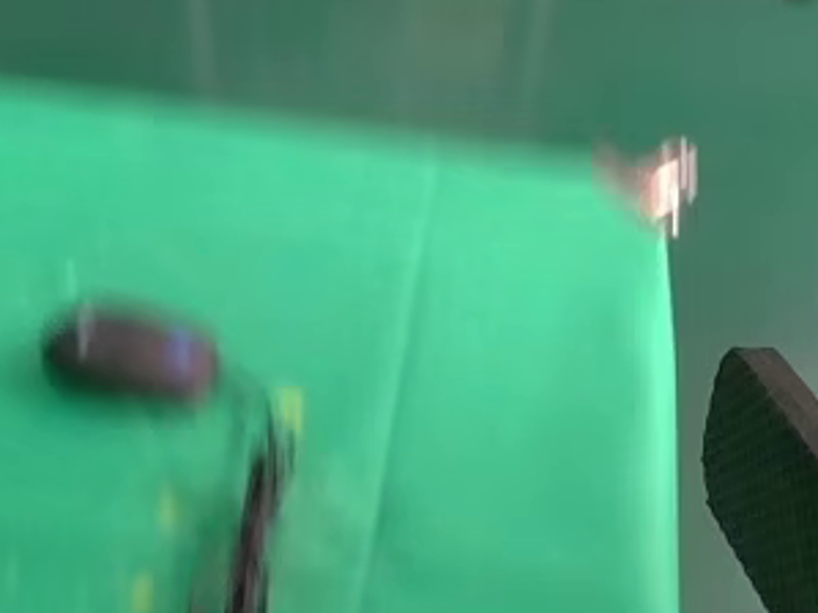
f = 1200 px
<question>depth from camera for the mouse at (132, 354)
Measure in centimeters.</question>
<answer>~67.0 centimeters</answer>
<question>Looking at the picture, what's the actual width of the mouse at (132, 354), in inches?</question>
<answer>~2.0 inches</answer>
